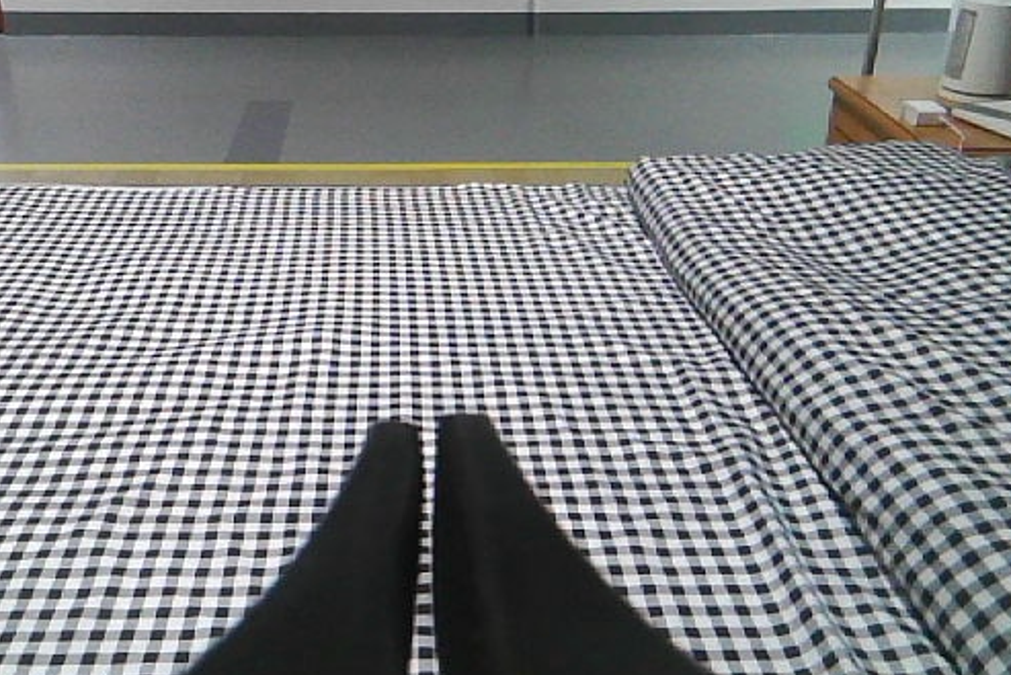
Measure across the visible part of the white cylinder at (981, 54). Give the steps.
Physical size ≈ 17.5 cm
Opposite edges: (976, 95), (989, 0)
Size in the image = sqrt((989 - 976)^2 + (95 - 0)^2) = 96 px
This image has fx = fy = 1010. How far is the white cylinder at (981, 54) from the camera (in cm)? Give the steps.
Depth = focal length * physical size / size in the image = 1010 * 17.5 / 96 = 184.1 cm
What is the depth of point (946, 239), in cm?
115.7
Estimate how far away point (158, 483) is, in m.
0.86
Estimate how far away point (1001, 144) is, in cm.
168.0
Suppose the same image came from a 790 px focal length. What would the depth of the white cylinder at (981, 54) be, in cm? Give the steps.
Depth = focal length * physical size / size in the image = 790 * 17.5 / 96 = 144.0 cm
